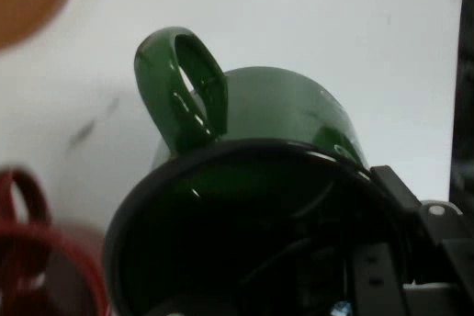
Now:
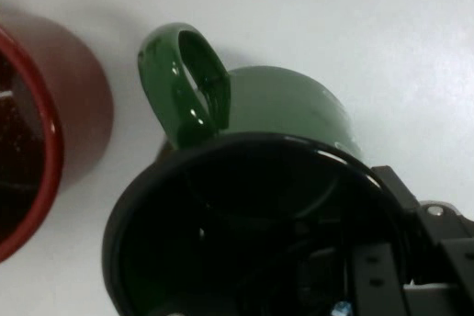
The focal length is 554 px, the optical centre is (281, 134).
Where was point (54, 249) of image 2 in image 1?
out of view
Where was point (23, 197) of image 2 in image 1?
out of view
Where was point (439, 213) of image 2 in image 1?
on the gripper
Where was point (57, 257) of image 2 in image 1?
out of view
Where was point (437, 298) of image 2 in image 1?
on the gripper
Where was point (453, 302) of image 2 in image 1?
on the gripper
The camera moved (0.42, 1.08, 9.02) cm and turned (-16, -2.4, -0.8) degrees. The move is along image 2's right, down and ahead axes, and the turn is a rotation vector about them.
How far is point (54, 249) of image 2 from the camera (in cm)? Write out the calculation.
In image 1: out of view, so can't triangulate
Depth ~ 28.3 cm
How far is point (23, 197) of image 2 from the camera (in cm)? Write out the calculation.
In image 1: out of view, so can't triangulate
Depth ~ 26.5 cm
